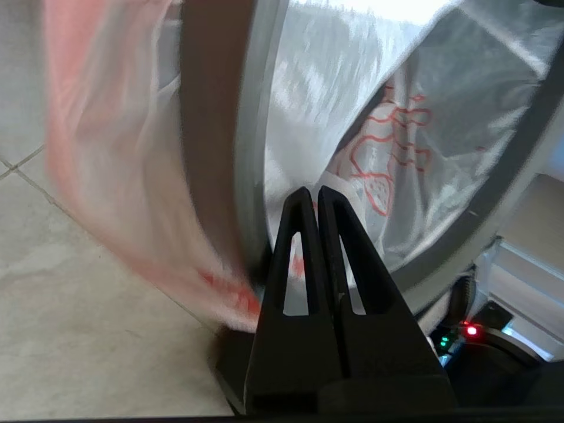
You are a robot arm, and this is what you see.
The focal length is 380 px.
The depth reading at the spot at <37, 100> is 29.4 centimetres.
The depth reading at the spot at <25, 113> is 29.4 centimetres.
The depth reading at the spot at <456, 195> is 23.8 centimetres.
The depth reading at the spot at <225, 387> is 59.7 centimetres.
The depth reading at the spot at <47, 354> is 42.7 centimetres.
